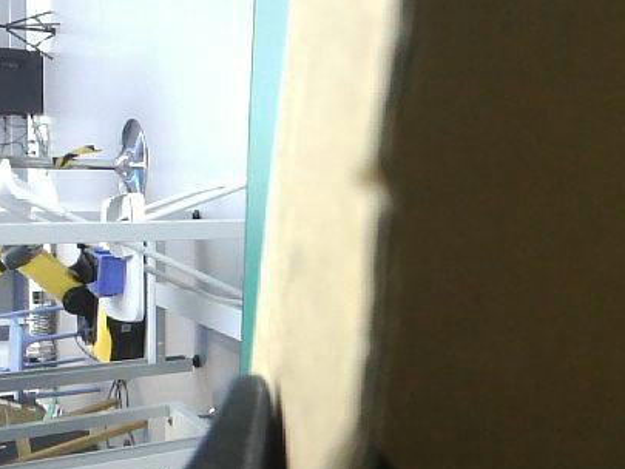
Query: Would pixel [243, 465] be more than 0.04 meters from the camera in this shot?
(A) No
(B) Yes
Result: (B)
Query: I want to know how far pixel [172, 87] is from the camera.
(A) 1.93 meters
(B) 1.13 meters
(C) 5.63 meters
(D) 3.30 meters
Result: (D)
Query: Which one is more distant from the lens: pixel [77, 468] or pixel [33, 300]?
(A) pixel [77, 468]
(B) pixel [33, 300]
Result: (B)
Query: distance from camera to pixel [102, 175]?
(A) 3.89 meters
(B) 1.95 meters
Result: (A)
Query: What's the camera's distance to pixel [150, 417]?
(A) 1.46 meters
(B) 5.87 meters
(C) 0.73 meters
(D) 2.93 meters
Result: (D)
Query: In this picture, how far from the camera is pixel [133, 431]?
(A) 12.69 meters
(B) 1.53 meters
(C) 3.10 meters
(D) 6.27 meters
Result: (C)
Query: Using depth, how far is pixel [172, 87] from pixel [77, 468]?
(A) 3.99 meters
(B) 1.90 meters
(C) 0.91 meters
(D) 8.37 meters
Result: (B)
